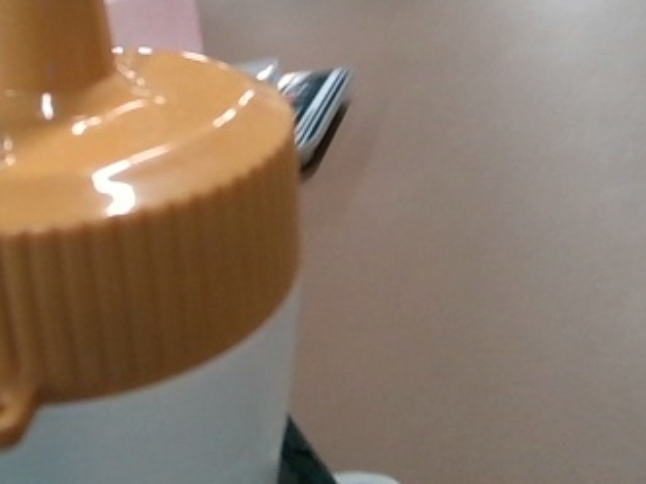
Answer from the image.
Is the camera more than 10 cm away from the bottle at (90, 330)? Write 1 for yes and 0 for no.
0
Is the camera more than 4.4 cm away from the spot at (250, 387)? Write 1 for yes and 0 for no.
1
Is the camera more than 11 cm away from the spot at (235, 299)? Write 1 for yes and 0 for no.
0
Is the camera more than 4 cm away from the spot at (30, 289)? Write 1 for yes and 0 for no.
1
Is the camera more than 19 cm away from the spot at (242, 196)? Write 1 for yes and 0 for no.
0
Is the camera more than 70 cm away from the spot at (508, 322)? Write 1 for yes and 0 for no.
0
